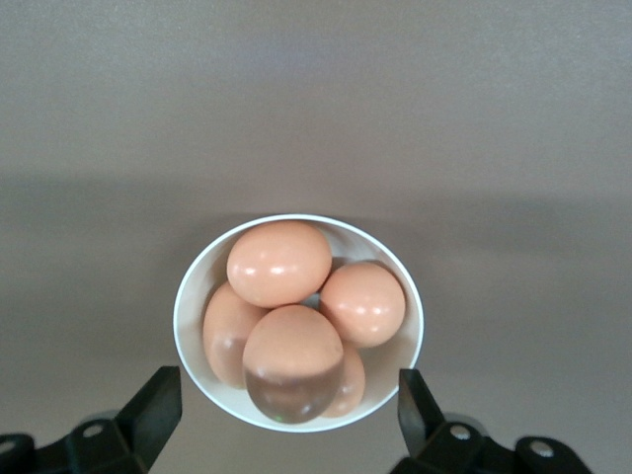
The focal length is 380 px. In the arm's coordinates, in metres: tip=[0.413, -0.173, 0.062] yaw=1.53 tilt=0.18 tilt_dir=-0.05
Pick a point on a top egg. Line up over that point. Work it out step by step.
Top egg: at (293, 360)
Where the gripper would land: (293, 377)
Gap right in the picture ~ 0.001 m
Gap up in the picture ~ 0.012 m
Picture right, in the arm's axes = (cos(yaw), sin(yaw)) = (cos(1.53), sin(1.53)) = (0.041, 0.999)
Picture up, in the arm's axes = (-sin(yaw), cos(yaw)) = (-0.999, 0.041)
Move = gap right * picture right + gap up * picture up = 0.001 * (0.041, 0.999) + 0.012 * (-0.999, 0.041) = (-0.012, 0.001) m
New position = tip + move = (0.413, -0.173) + (-0.012, 0.001) = (0.401, -0.172) m
Length of the move = sqrt((-0.012)**2 + 0.001**2) = 0.012 m
Lined up before moving (within 0.02 m)? 0.012 < 0.02, so yes
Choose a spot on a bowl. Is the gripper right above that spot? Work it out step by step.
Bowl: at (195, 286)
Where the gripper would land: (293, 377)
Gap right in the picture ~ -0.048 m
Gap up in the picture ~ 0.029 m
Picture right, in the arm's axes = (cos(yaw), sin(yaw)) = (cos(1.53), sin(1.53)) = (0.041, 0.999)
Picture up, in the arm's axes = (-sin(yaw), cos(yaw)) = (-0.999, 0.041)
Move = gap right * picture right + gap up * picture up = -0.048 * (0.041, 0.999) + 0.029 * (-0.999, 0.041) = (-0.031, -0.047) m
New position = tip + move = (0.413, -0.173) + (-0.031, -0.047) = (0.382, -0.220) m
Length of the move = sqrt((-0.031)**2 + (-0.047)**2) = 0.056 m
Lined up (within 0.02 m)? 0.056 >= 0.02, so no
